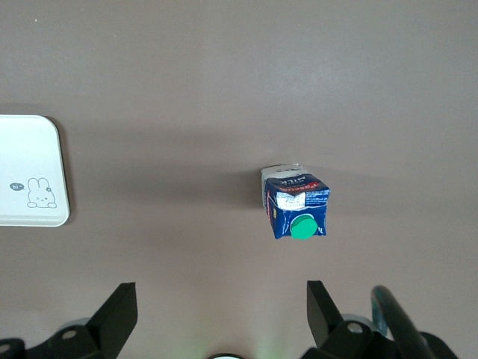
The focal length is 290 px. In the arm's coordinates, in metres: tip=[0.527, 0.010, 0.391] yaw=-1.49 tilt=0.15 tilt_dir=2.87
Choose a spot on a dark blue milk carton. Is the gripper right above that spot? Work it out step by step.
Dark blue milk carton: at (294, 194)
Going straight down, the gripper lands at: (243, 160)
Offset right in the image ~ 0.068 m
Offset up in the image ~ -0.006 m
Image right, in the arm's axes = (cos(yaw), sin(yaw)) = (cos(-1.49), sin(-1.49)) = (0.081, -0.997)
Image up, in the arm's axes = (-sin(yaw), cos(yaw)) = (0.997, 0.081)
Move = offset right * image right + offset up * image up = 0.068 * (0.081, -0.997) + (-0.006) * (0.997, 0.081) = (0.000, -0.068) m
Goal = tip + move = (0.527, 0.010) + (0.000, -0.068) = (0.527, -0.058) m
Length of the move = sqrt(0.000**2 + (-0.068)**2) = 0.068 m
Lined up (within 0.02 m)? 0.068 >= 0.02, so no
